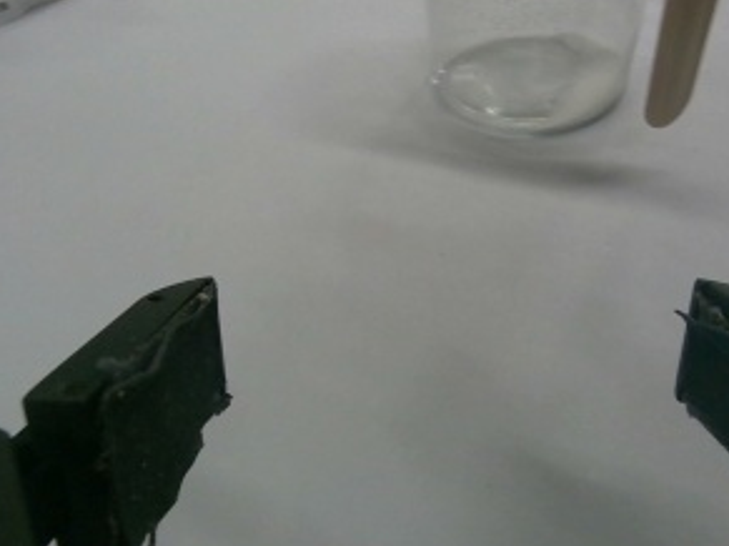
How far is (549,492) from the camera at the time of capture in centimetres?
12.6

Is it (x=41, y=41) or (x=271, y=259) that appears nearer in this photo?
(x=271, y=259)

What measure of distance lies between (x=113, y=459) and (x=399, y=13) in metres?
0.270

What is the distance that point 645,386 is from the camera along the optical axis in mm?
137

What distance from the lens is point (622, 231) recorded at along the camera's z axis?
170mm

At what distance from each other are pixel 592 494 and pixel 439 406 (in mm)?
42

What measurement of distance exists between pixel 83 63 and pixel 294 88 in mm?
124

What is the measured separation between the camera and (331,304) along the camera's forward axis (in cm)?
16.9

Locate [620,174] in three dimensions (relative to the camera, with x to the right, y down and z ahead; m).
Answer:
(0.090, -0.035, 0.186)

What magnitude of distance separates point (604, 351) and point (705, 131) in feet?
0.352

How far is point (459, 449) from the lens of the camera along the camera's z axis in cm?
13.5

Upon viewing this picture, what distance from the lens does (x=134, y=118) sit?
0.823ft

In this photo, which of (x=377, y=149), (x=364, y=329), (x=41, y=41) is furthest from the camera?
(x=41, y=41)

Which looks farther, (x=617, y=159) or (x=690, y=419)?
(x=617, y=159)

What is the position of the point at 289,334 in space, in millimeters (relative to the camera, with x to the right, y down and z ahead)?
(-22, 18, 164)

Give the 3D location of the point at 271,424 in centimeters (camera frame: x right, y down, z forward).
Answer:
(-2.4, 4.0, 14.7)

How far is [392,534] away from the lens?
12.5cm

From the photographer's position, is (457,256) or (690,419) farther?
(457,256)

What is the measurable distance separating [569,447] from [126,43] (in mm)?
295

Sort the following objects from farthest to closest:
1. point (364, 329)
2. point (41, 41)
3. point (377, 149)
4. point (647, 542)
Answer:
1. point (41, 41)
2. point (377, 149)
3. point (364, 329)
4. point (647, 542)

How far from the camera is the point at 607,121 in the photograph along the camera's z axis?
204 millimetres

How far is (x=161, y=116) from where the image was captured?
0.820ft

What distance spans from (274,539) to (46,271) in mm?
129
